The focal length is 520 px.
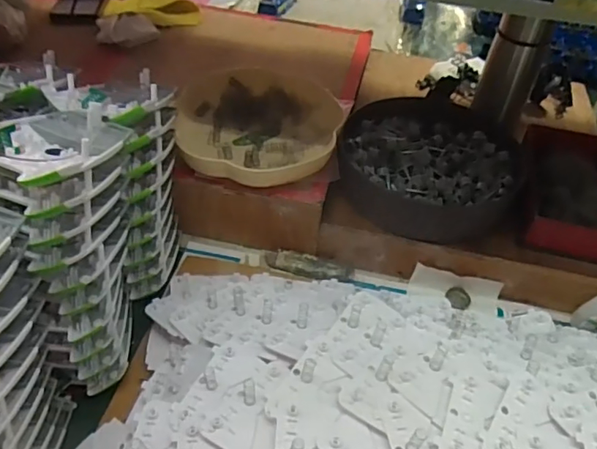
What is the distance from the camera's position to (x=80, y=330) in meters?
0.441

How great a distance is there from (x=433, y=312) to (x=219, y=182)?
0.268 m

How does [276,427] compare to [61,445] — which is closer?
[276,427]

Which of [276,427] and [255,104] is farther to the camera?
[255,104]

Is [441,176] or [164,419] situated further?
[441,176]

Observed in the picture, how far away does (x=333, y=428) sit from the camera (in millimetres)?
374

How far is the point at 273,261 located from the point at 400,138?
8.53 inches

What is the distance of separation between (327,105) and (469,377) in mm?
372

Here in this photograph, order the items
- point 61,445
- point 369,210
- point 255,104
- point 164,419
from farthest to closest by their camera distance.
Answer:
1. point 255,104
2. point 369,210
3. point 61,445
4. point 164,419

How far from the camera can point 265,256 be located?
615 millimetres

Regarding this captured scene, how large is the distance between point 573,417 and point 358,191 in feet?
0.965

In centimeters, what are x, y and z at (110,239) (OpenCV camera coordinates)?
(-16.1, 1.3, 44.2)

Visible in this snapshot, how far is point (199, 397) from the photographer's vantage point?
0.408 m

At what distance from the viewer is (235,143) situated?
607 mm

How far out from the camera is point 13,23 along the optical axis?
0.748 meters

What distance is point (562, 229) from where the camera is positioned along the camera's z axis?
1.762ft

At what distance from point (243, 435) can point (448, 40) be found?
924 millimetres

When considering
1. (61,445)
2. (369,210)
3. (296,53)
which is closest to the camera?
(61,445)

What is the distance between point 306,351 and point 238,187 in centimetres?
21.1

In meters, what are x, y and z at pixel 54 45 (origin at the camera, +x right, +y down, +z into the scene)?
(-0.355, -0.260, 0.754)

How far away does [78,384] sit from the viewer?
48.2 cm

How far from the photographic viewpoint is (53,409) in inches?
17.11

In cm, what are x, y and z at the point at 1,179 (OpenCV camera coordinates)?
(-22.1, -3.3, 38.5)
